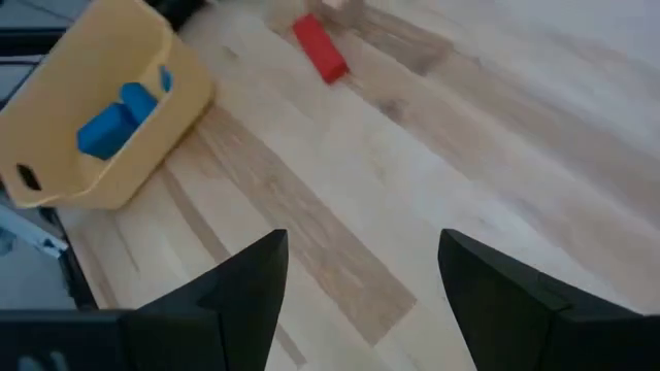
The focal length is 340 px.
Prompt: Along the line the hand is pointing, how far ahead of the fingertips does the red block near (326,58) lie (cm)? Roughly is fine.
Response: 22cm.

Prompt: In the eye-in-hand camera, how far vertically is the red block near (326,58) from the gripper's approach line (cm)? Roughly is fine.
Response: 6cm up.

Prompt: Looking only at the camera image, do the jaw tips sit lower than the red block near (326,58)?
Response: Yes.

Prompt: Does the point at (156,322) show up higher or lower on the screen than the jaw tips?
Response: Lower.

